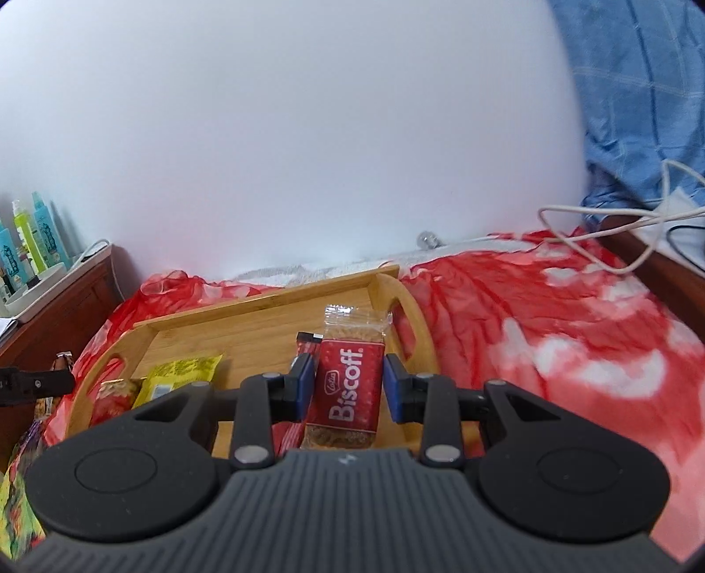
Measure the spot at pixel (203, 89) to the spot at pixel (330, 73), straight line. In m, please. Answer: 0.221 m.
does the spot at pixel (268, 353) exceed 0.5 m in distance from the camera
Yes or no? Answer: No.
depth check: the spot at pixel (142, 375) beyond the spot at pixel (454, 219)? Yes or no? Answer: No.
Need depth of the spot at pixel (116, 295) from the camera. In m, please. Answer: 0.609 m.
